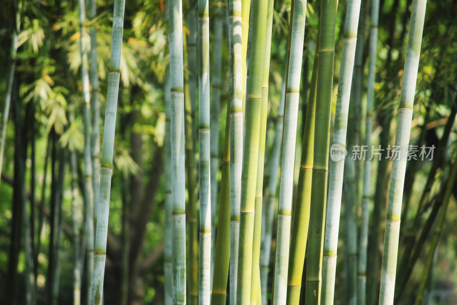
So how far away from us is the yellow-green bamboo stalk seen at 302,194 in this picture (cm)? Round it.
Approximately 237 centimetres

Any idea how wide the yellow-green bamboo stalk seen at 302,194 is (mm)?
Approximately 41 millimetres

